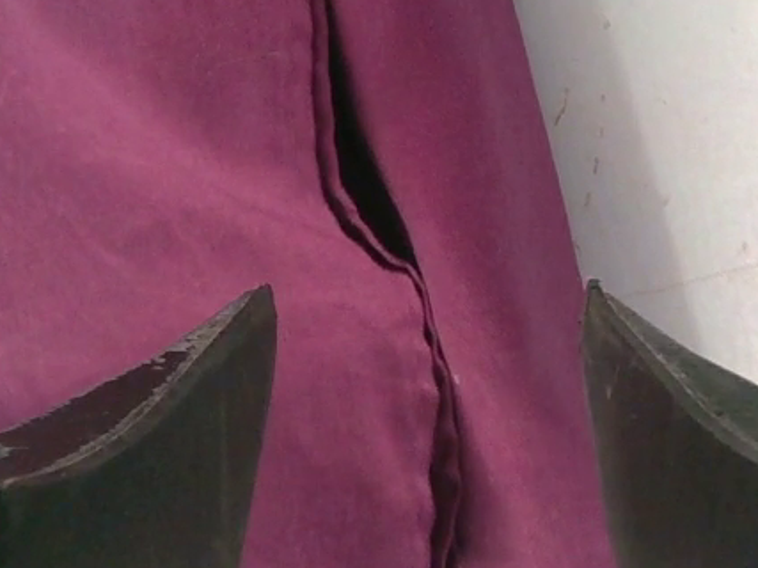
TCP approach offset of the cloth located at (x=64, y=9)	10 cm
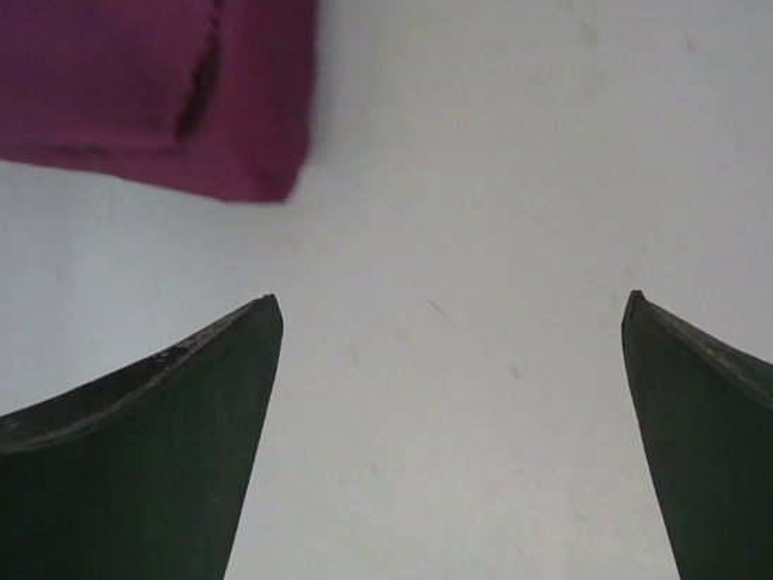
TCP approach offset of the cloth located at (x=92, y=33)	25 cm
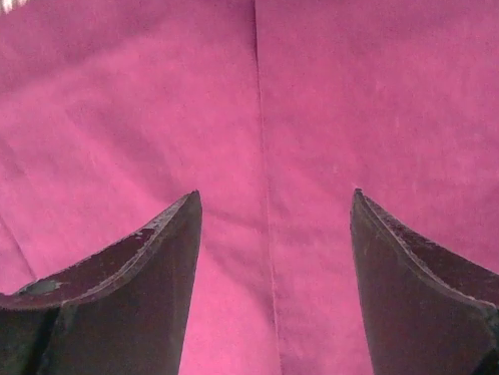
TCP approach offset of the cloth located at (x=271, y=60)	9 cm
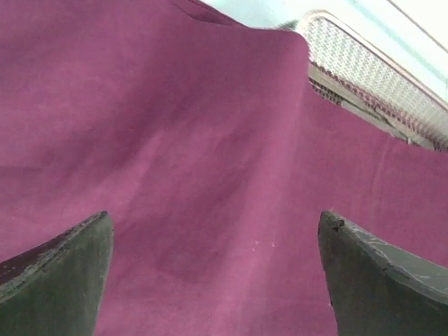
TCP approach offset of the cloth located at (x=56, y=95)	12 cm
